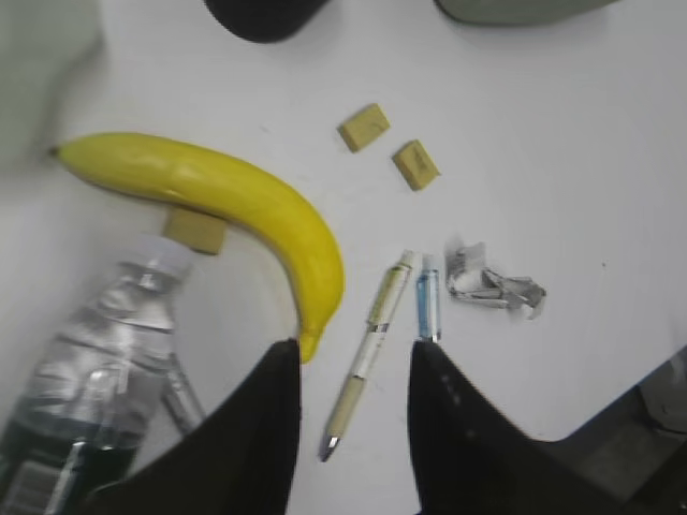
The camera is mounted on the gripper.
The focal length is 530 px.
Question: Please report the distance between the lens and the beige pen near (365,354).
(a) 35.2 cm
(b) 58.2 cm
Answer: a

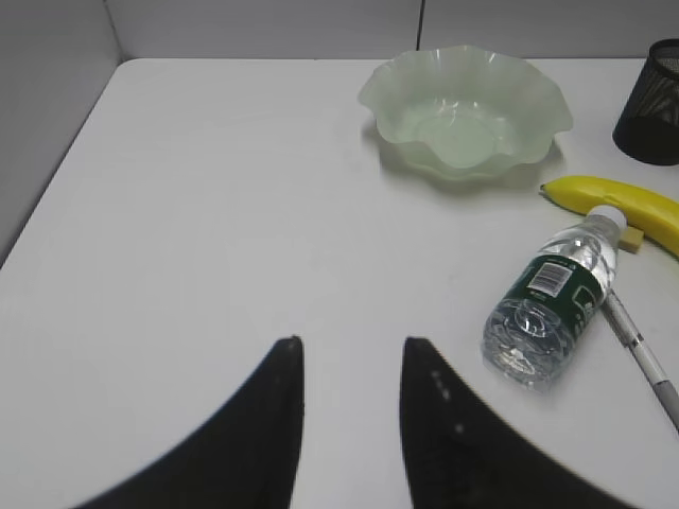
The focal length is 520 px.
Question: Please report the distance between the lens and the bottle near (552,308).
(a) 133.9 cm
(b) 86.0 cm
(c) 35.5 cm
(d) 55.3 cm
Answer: c

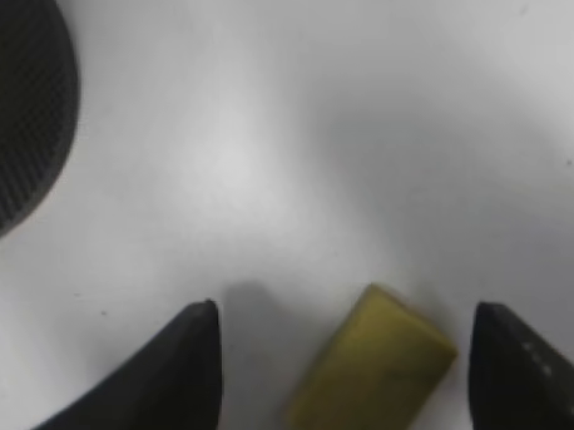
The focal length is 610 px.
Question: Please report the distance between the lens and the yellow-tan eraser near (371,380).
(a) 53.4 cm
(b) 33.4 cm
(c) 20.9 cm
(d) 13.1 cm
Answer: d

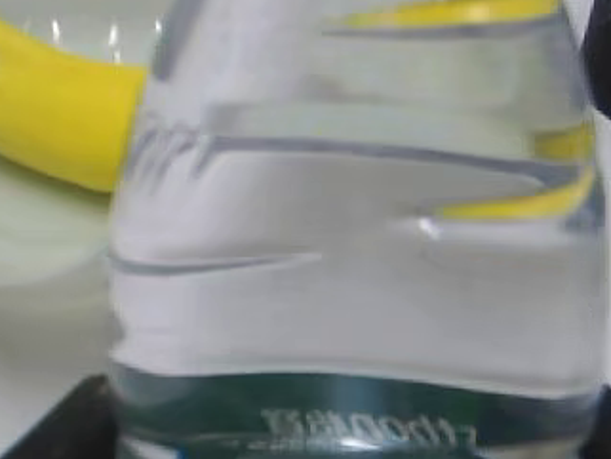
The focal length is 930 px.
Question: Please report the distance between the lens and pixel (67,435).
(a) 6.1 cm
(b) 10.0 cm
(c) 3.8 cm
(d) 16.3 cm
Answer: b

